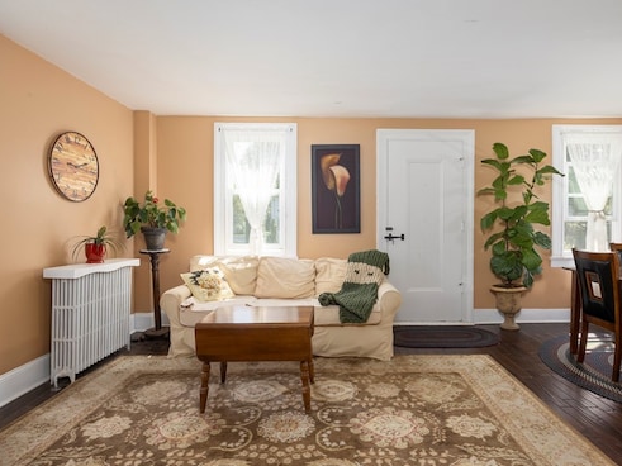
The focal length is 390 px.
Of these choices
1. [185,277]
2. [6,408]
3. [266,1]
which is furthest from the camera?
[185,277]

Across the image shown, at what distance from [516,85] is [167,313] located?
3.65 meters

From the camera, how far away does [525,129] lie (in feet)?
14.6

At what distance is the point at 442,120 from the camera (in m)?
4.44

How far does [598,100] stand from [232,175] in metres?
3.86

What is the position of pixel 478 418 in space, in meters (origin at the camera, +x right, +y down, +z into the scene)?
(1.01, 1.11, 2.32)

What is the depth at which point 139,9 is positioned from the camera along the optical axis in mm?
2218

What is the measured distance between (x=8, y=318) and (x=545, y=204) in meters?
4.75

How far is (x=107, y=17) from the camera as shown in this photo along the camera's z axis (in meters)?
2.31

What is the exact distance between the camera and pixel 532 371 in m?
3.03

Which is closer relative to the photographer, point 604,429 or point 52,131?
point 604,429

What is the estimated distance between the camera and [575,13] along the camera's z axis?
2.21 m

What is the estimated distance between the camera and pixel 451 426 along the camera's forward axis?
2.23 meters

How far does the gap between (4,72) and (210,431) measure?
2.66m

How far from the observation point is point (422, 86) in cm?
343

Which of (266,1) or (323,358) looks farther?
(323,358)

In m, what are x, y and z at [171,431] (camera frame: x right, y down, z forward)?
(-0.79, 1.12, 2.22)

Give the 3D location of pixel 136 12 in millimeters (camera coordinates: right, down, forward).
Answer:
(-1004, -1272, 2244)

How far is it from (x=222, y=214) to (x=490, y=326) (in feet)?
10.8

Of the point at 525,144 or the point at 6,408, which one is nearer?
the point at 6,408

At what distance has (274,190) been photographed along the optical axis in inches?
174

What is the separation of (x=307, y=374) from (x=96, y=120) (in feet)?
9.76

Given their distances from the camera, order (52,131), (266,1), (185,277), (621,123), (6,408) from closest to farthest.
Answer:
1. (266,1)
2. (6,408)
3. (52,131)
4. (185,277)
5. (621,123)
